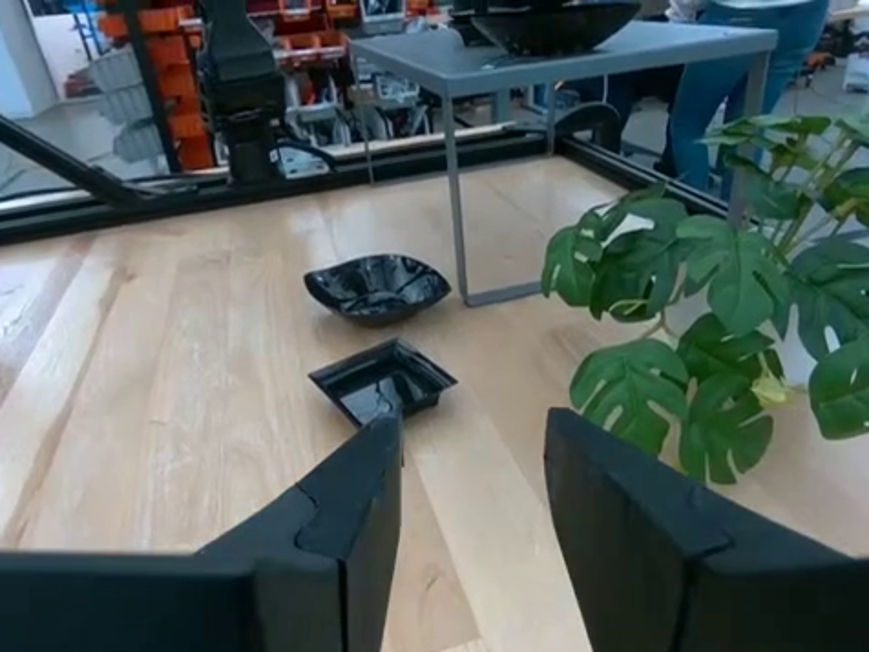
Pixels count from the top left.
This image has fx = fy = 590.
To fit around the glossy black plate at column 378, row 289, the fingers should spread 8.2 cm.
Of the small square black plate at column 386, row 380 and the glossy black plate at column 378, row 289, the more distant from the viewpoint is the glossy black plate.
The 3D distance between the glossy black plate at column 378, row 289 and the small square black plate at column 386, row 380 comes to 9.9 cm.
